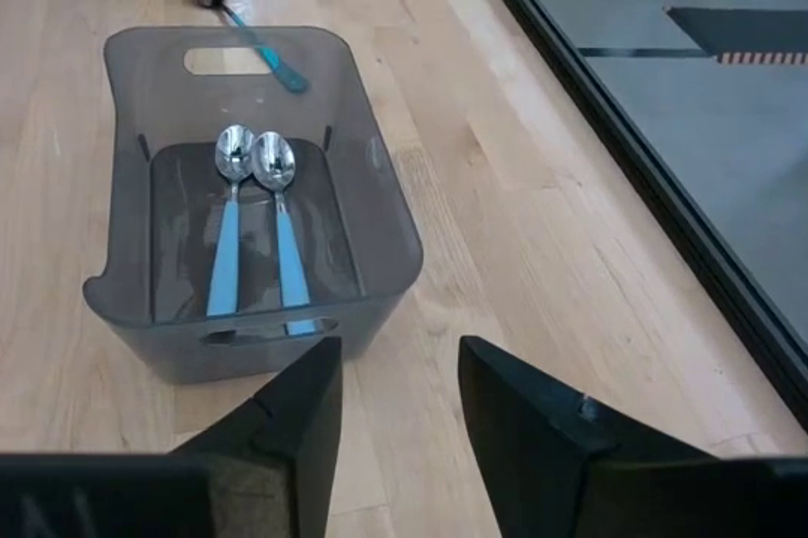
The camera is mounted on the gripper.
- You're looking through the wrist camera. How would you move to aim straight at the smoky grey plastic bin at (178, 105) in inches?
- 5 inches to the left / 2 inches up
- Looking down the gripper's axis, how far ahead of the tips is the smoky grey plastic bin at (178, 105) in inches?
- about 9 inches
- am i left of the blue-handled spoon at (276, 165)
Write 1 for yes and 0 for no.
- 0
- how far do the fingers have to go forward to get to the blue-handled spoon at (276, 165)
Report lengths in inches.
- about 9 inches
